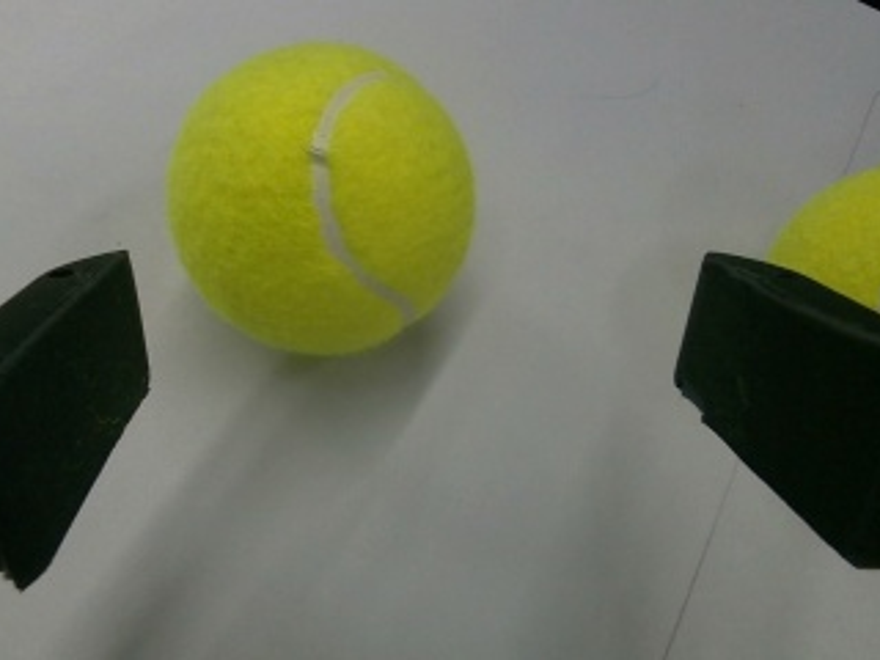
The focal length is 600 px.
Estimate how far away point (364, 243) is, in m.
0.108
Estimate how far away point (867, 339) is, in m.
0.065
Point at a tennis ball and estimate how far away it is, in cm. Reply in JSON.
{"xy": [323, 196], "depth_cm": 10.4}
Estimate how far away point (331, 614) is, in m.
0.125
